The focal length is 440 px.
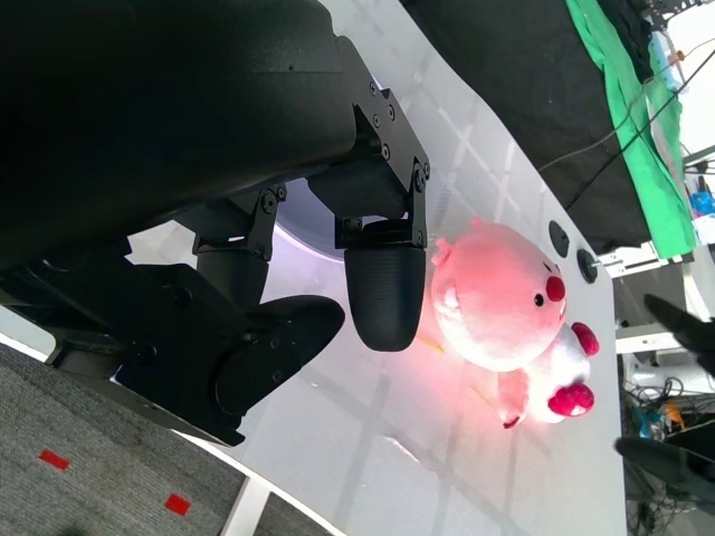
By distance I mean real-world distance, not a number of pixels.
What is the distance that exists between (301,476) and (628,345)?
1269 mm

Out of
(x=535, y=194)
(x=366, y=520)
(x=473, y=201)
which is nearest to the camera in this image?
(x=366, y=520)

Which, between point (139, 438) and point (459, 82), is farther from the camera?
point (139, 438)

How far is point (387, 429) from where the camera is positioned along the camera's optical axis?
0.325 meters

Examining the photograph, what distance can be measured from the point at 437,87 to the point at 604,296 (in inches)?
18.45

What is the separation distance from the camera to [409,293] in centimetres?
14.2

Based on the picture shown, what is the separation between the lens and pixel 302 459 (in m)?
0.270

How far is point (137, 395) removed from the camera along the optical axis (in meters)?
0.077

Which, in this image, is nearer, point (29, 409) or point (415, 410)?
point (415, 410)

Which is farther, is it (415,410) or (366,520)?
(415,410)

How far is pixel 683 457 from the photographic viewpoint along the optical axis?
0.828ft

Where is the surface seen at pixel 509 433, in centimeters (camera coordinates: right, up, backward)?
(14.4, -16.3, -43.2)

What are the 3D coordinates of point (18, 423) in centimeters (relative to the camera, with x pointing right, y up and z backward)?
(-54.9, -24.8, -69.8)

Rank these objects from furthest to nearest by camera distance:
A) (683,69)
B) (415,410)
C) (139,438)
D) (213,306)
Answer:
(683,69), (139,438), (415,410), (213,306)

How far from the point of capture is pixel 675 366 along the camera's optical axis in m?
1.965

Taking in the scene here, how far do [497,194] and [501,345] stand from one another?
265 mm

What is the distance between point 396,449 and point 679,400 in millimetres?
2057

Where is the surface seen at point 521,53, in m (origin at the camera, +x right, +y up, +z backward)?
(0.288, 0.394, -0.804)

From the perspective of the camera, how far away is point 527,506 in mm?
417

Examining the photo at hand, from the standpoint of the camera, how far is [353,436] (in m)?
0.303

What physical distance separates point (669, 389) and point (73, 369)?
91.60 inches

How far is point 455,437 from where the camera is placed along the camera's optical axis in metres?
0.375

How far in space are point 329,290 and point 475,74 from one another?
27.10 inches
